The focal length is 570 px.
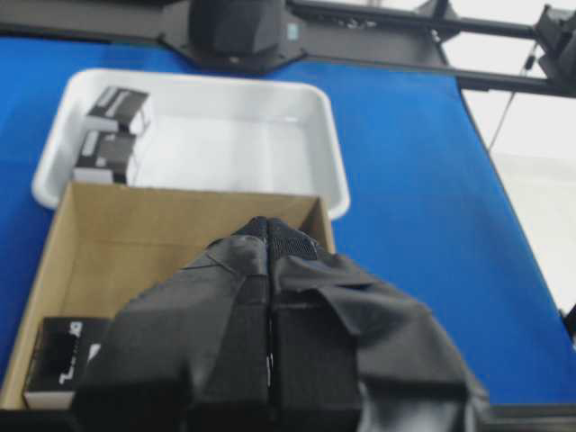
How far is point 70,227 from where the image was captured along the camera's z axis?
1.475ft

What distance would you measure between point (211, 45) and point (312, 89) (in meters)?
0.146

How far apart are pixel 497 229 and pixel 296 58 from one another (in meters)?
0.320

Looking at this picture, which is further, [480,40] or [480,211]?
[480,40]

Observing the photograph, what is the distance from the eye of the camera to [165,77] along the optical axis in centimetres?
60.9

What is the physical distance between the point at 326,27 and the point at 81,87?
367 millimetres

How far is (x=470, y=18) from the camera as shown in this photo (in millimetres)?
861

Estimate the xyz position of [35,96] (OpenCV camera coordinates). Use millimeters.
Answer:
(-261, -124, 615)

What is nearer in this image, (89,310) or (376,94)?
(89,310)

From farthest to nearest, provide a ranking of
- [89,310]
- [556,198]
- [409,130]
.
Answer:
1. [556,198]
2. [409,130]
3. [89,310]

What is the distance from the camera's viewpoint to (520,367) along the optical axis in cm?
44.5

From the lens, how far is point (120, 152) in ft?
1.639

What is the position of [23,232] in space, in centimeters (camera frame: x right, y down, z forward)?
(-21.4, 1.7, 48.2)

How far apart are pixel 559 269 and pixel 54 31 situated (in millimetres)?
1378

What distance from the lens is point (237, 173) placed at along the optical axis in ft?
1.868

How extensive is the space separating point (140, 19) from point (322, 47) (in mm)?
241

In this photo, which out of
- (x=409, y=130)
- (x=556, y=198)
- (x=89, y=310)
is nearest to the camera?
(x=89, y=310)

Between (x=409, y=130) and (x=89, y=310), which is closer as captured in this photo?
(x=89, y=310)

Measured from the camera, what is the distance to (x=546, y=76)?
2.546 ft

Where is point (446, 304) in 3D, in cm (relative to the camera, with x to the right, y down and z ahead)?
(14.2, 7.8, 48.2)

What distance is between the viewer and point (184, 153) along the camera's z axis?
58.1 centimetres

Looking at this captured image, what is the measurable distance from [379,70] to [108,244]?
42.8 centimetres

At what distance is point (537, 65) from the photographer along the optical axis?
81.6 centimetres
